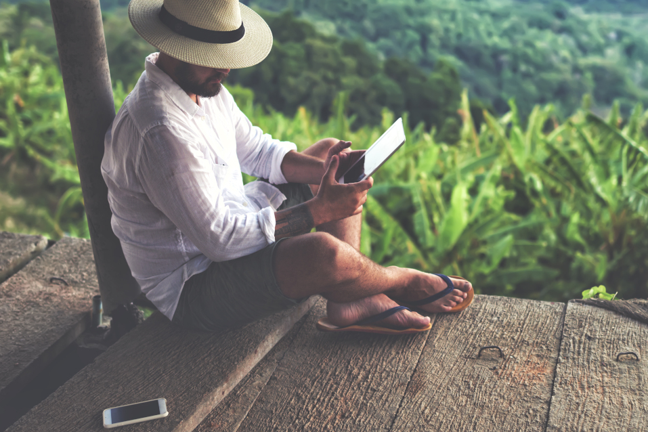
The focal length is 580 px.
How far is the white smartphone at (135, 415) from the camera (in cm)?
147.7
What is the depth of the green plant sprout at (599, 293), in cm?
214.3
